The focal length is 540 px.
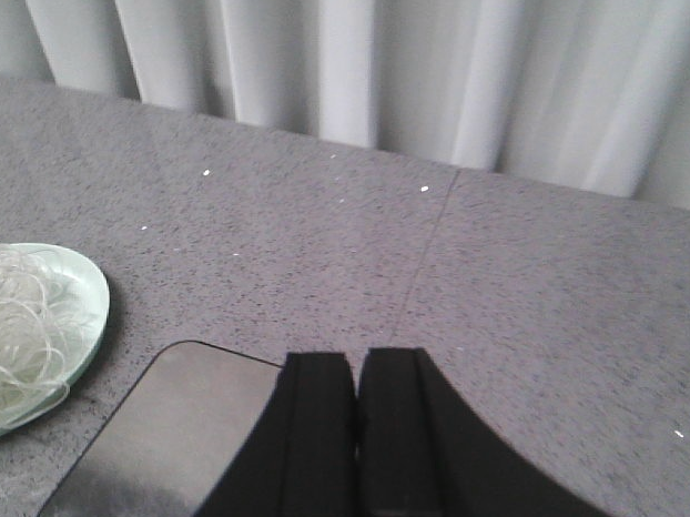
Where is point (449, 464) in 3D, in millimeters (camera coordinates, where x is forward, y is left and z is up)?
(74, -14, -27)

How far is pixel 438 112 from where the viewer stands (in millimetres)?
576

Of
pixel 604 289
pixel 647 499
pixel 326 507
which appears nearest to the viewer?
pixel 326 507

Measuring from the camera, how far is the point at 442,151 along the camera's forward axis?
594 millimetres

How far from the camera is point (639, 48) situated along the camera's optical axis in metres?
0.457

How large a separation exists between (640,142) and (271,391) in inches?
15.84

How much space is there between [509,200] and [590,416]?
0.234 metres

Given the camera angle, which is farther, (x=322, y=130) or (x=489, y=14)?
(x=322, y=130)

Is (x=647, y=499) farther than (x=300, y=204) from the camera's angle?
No

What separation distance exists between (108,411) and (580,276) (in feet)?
1.240

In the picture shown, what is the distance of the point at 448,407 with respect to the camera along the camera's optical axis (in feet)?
0.289

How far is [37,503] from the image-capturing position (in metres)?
0.325

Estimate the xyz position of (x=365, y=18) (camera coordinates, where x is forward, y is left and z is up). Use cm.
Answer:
(50.4, -1.9, 22.3)

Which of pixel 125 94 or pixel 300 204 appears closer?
pixel 300 204

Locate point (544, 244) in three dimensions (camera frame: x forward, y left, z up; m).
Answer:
(0.493, -0.179, 0.013)

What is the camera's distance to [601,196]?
543 mm

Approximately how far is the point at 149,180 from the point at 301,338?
0.863 ft

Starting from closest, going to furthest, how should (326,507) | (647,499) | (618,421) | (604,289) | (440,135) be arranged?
(326,507)
(647,499)
(618,421)
(604,289)
(440,135)

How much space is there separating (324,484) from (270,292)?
0.379 meters

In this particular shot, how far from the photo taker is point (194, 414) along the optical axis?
32.7 cm

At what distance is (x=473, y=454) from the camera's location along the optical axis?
0.250 feet

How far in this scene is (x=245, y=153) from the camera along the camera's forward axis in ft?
1.954

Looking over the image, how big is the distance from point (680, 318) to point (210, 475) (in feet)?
1.197
